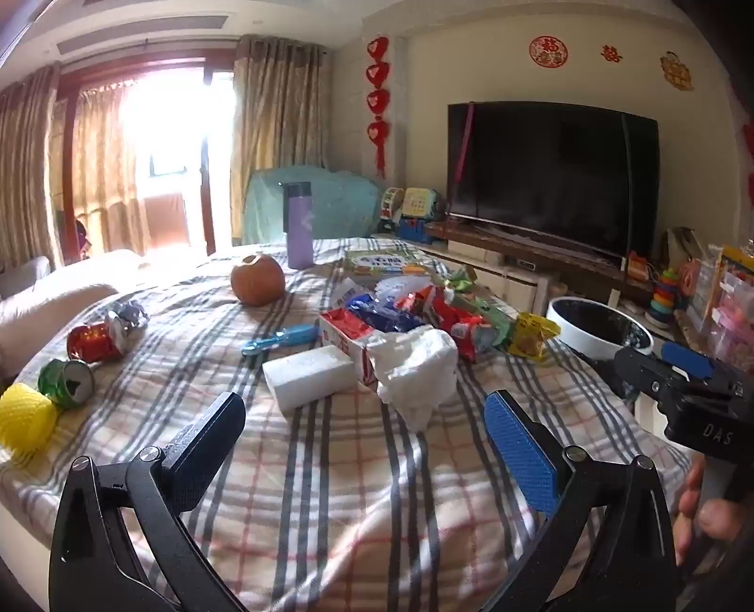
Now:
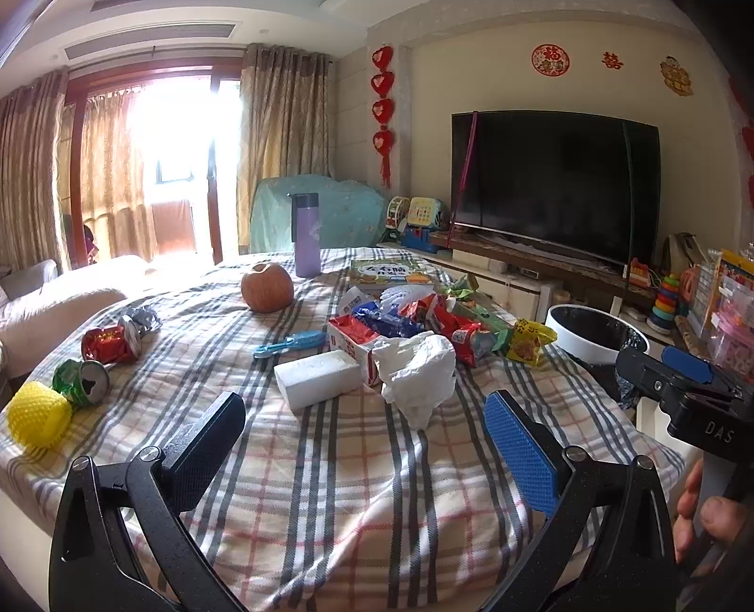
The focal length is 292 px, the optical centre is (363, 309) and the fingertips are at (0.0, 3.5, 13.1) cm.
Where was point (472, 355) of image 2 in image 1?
[473, 350]
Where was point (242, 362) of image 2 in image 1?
[230, 359]
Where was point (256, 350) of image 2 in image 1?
[244, 345]
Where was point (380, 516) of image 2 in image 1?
[377, 528]
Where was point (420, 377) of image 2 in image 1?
[419, 376]
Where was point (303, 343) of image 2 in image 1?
[294, 338]
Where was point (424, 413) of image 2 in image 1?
[423, 413]
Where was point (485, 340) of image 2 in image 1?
[486, 334]
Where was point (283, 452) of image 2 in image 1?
[272, 457]
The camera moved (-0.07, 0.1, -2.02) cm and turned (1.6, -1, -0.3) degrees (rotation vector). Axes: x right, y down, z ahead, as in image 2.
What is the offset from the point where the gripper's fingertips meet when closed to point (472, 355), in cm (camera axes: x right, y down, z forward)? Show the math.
In image 1: (473, 350)
Lens distortion: small
Corrected for the turn = (473, 350) rotated by (-1.6, 1, 0.3) degrees = (479, 359)
Parallax in x = 479 - 472 = 7 px, too small to triangulate
Depth by eye ~ 31.9 cm
Right of the camera ~ 12.8 cm
Down from the camera ~ 5.4 cm
Offset = (right, down, depth) - fingertips = (12.8, 5.4, 31.9) - (0.0, 3.5, 13.1) = (12.8, 1.9, 18.8) cm
If I closed now, would that point be between the fingertips? no
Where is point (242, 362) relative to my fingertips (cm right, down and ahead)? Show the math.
In image 1: (230, 359)
Lens distortion: small
Corrected for the turn = (230, 359) rotated by (-1.6, 1, 0.3) degrees = (235, 366)
Parallax in x = 235 - 242 = -7 px, too small to triangulate
Depth by eye ~ 33.5 cm
Right of the camera ~ -14.9 cm
Down from the camera ~ 6.5 cm
Offset = (right, down, depth) - fingertips = (-14.9, 6.5, 33.5) - (0.0, 3.5, 13.1) = (-14.9, 3.0, 20.4) cm
If I closed now, would that point be between the fingertips? no
